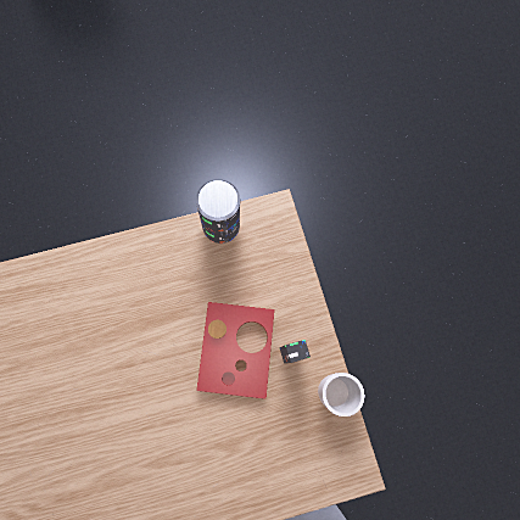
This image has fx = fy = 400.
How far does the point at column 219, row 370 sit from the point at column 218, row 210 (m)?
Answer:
0.255 metres
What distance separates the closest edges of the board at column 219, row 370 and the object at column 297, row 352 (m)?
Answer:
0.015 metres
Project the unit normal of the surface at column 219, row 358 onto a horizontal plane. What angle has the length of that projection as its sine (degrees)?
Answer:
0°
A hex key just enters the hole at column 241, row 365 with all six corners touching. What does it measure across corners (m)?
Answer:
0.019 metres
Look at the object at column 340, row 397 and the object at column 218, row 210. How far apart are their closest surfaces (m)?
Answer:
0.274 metres
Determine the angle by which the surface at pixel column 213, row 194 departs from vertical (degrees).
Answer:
90°
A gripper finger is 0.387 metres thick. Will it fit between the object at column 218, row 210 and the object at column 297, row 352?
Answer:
nope
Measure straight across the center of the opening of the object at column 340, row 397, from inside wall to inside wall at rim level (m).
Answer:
0.053 metres
